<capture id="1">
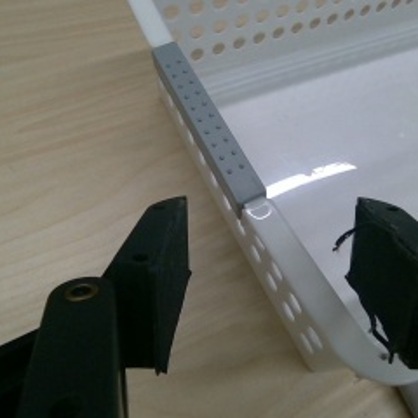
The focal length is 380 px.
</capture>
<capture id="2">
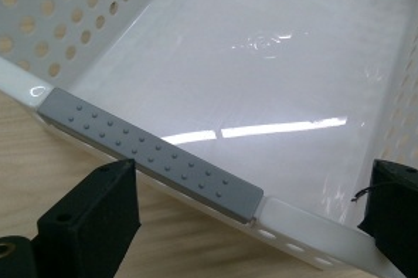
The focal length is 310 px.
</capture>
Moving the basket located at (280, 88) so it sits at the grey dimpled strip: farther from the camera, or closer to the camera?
closer
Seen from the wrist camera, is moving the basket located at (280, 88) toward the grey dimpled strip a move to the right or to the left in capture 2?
left
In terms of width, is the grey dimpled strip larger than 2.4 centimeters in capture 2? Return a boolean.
false
